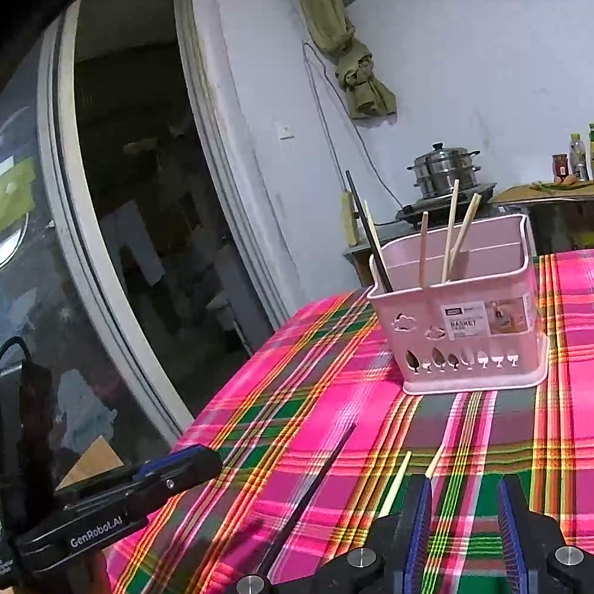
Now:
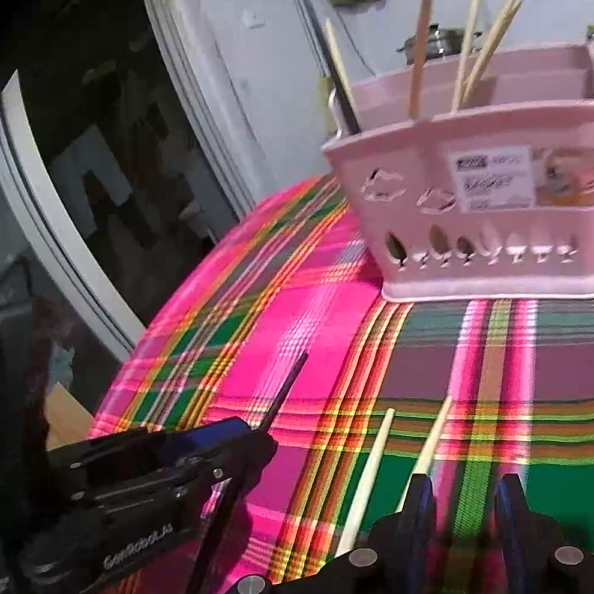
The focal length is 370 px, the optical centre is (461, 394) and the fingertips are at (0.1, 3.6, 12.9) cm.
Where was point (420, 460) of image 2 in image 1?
[425, 476]
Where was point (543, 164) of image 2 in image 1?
[493, 310]
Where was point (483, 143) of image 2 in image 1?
[459, 300]
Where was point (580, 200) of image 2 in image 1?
[516, 328]
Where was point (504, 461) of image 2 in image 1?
[471, 474]
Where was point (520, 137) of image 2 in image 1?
[479, 295]
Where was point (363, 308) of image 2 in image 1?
[391, 398]
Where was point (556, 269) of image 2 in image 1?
[508, 371]
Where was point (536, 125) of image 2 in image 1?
[488, 287]
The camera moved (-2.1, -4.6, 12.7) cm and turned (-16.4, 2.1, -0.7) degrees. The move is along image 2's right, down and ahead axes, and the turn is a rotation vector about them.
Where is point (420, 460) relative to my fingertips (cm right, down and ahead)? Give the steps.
Match in image 1: (425, 476)
Lens distortion: small
Without the rotation = (425, 476) rotated by (16.4, -2.1, 0.7) degrees = (412, 368)
Disparity in y = 368 - 460 = -92 px
Pixels from centre = 368 - 394 = -26 px
Depth = (focal length * move down - pixels from centre * move ahead) / disparity = (370 * (-4.6) - (-26) * 12.7) / (-92) = (-1702 - (-330.2)) / (-92) = -1371.8 / (-92) = 14.9 cm
Right of the camera = (x - centre x) * depth / focal length = (420 - 461) * 14.9 / 370 = -1.7 cm
Down from the camera = (y - centre y) * depth / focal length = (460 - 394) * 14.9 / 370 = 2.7 cm
From the fingertips = (right, down, depth) - fingertips = (-1.7, 2.7, 14.9) - (0.1, 3.6, 12.9) = (-1.8, -0.9, 2.0) cm
Between the fingers? no
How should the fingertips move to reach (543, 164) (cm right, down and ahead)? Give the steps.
Match in image 1: (493, 310)
Lens distortion: too large to triangulate
Depth ~ 14.1 cm
Right of the camera ~ 3.7 cm
Down from the camera ~ -10.4 cm
From the fingertips = (right, down, depth) - fingertips = (3.7, -10.4, 14.1) - (0.1, 3.6, 12.9) = (3.6, -14.0, 1.2) cm
Between the fingers? no
